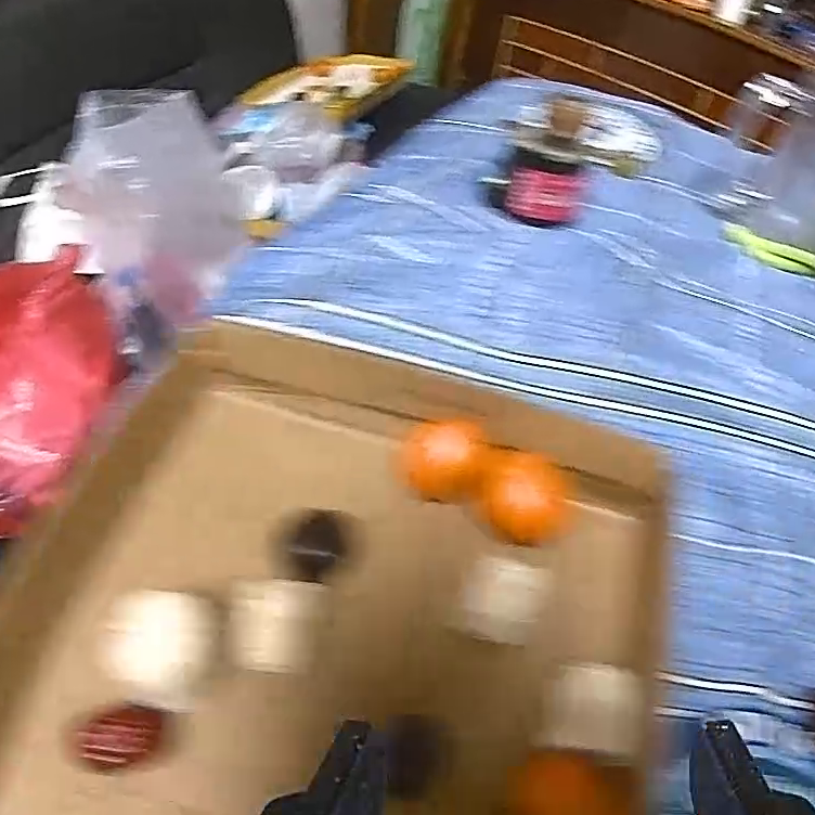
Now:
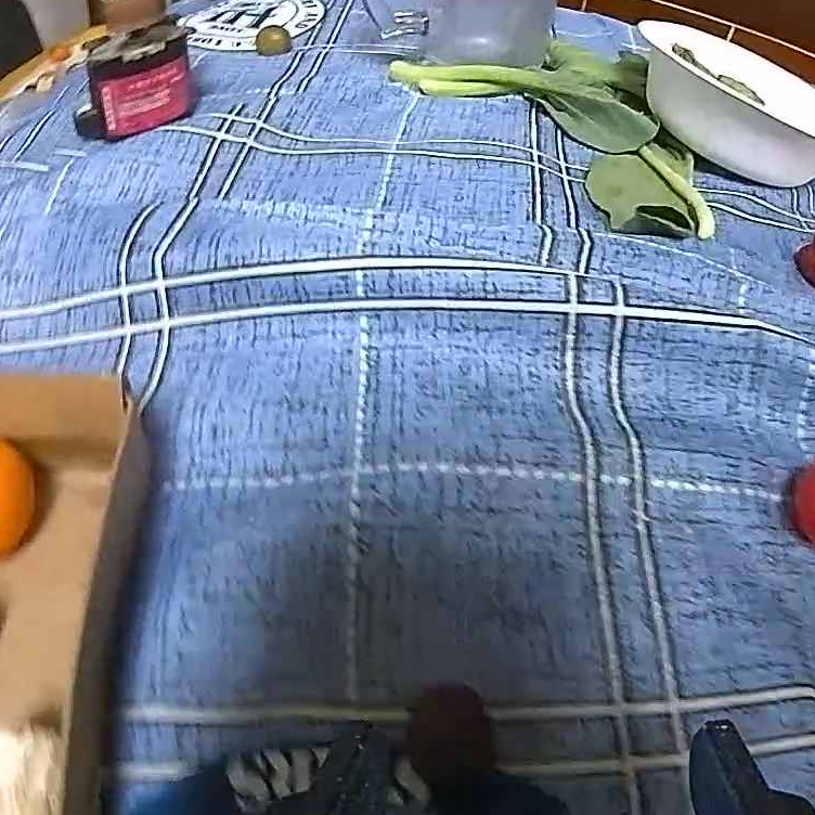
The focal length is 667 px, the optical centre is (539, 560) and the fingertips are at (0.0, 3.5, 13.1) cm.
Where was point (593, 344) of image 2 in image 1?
out of view
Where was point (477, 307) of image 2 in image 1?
out of view
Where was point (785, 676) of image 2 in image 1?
out of view
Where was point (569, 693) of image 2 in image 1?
out of view
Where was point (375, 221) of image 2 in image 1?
[757, 374]
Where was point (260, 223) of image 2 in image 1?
[685, 351]
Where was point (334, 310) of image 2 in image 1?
[748, 438]
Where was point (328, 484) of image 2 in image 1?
[752, 556]
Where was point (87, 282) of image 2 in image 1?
[569, 354]
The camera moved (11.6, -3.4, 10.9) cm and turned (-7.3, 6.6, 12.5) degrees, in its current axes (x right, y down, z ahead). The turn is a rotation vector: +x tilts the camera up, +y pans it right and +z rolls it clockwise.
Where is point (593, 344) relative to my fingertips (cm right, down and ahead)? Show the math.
Match in image 1: out of view, so can't triangulate
Depth by eye: about 21.6 cm
Right of the camera: about 1.8 cm
Down from the camera: about -7.3 cm
From the fingertips = (right, down, depth) - fingertips = (1.8, -7.3, 21.6) - (0.0, 3.5, 13.1) = (1.8, -10.8, 8.5) cm
Is that point where the fingertips would close? no
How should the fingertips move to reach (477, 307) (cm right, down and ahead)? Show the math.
Match in image 1: out of view, so can't triangulate
Depth by eye: about 20.6 cm
Right of the camera: about -2.0 cm
Down from the camera: about -8.3 cm
From the fingertips = (right, down, depth) - fingertips = (-2.0, -8.3, 20.6) - (0.0, 3.5, 13.1) = (-2.0, -11.8, 7.5) cm
Is that point where the fingertips would close? no
